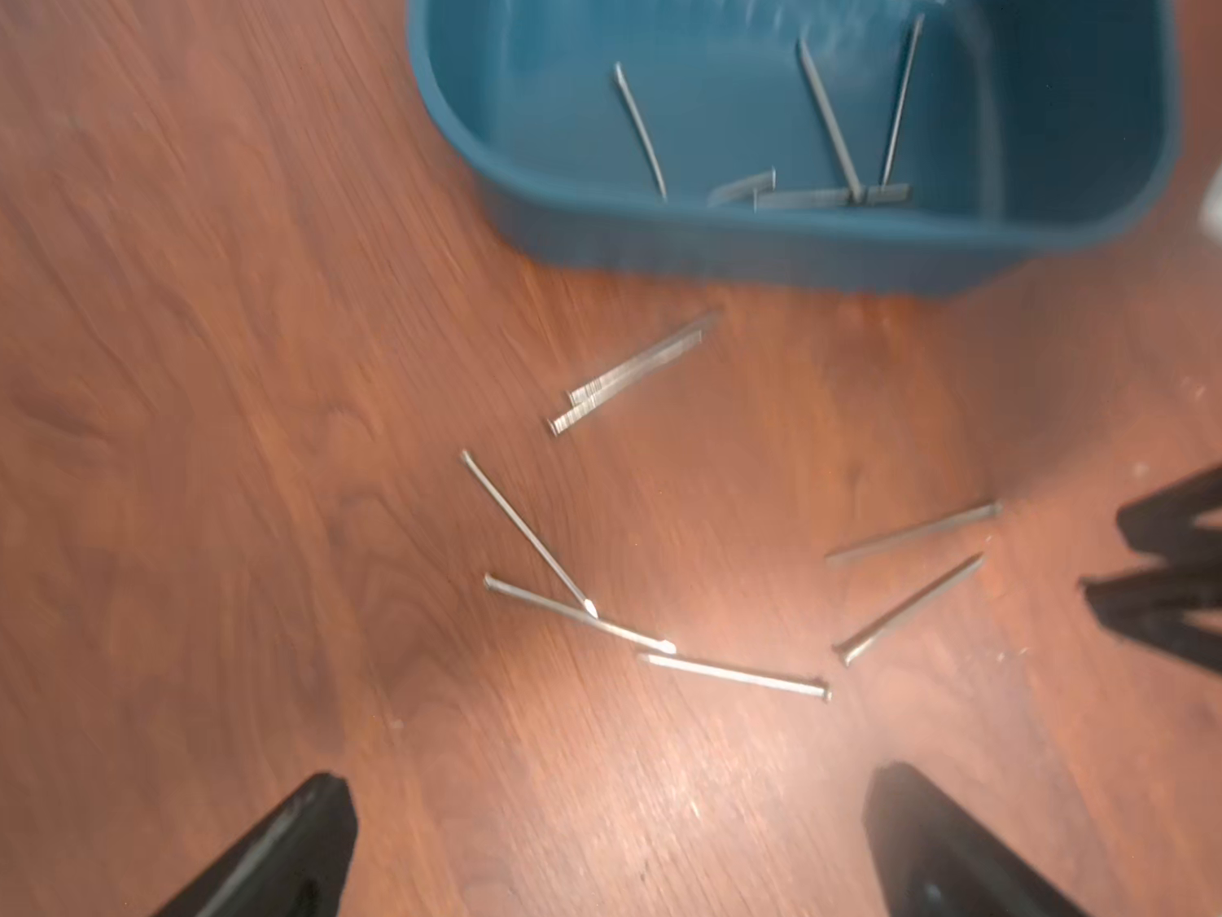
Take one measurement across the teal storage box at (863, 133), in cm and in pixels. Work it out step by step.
True size ≈ 23.0 cm
Edge pixels: (442, 133), (1178, 133)
Size in the image = 1178 - 442 = 736 px
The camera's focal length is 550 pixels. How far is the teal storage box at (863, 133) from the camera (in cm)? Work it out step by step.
Depth = focal length × true size / size in the image = 550 × 23.0 / 736 = 17.2 cm
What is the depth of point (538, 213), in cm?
17.5
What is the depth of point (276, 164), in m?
0.217
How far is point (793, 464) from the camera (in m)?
0.222
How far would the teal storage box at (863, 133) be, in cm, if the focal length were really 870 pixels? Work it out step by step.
Depth = focal length × true size / size in the image = 870 × 23.0 / 736 = 27.2 cm
